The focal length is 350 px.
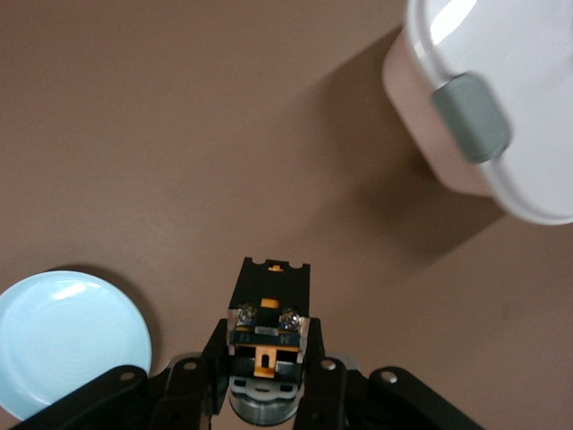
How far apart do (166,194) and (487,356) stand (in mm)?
443

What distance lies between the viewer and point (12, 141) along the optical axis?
1.231ft

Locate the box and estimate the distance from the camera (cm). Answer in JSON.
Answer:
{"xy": [500, 98], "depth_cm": 25.3}

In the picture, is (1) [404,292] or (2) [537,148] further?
(1) [404,292]

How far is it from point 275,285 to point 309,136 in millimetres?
289

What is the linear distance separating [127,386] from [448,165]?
0.340 meters

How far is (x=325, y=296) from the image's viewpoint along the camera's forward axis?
0.416 m

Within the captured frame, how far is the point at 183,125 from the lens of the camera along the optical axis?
386mm

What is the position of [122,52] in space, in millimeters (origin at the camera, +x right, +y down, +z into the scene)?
(-182, -181, 374)

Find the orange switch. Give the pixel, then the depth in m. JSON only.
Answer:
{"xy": [271, 309], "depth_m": 0.122}

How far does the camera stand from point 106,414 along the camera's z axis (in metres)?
0.097

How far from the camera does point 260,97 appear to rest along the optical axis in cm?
38.9

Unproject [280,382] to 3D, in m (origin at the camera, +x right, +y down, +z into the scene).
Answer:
(-0.003, 0.059, 0.124)

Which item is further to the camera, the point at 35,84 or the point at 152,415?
the point at 35,84

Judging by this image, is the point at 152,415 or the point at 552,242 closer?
the point at 152,415

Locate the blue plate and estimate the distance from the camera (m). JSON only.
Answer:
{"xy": [68, 340], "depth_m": 0.395}

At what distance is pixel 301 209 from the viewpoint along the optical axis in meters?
0.404

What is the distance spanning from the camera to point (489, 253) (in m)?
0.425

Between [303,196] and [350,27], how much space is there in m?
0.198

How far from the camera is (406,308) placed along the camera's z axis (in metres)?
0.424
